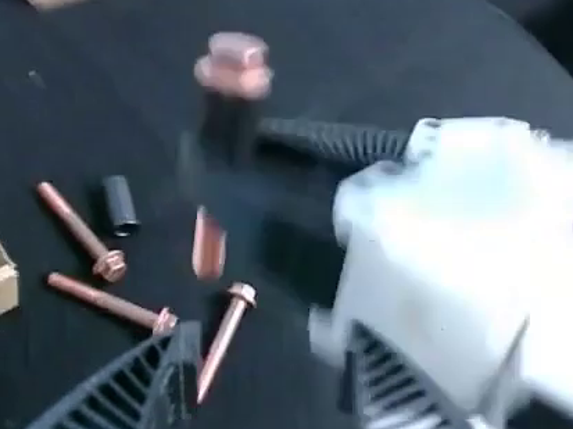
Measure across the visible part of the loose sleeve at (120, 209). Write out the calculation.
Real size ~ 4.2 cm
Endpoints: (111, 175), (128, 234)
Size in the image = sqrt((128 - 111)**2 + (234 - 175)**2) = 61 px
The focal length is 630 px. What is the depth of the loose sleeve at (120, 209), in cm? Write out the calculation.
Distance = focal length * real size / size in the image = 630 * 4.2 / 61 = 43.4 cm
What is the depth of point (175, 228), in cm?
41.8
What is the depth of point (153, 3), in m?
0.543
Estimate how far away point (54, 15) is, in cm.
49.9
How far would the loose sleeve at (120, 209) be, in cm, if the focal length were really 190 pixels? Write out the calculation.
Distance = focal length * real size / size in the image = 190 * 4.2 / 61 = 13.1 cm
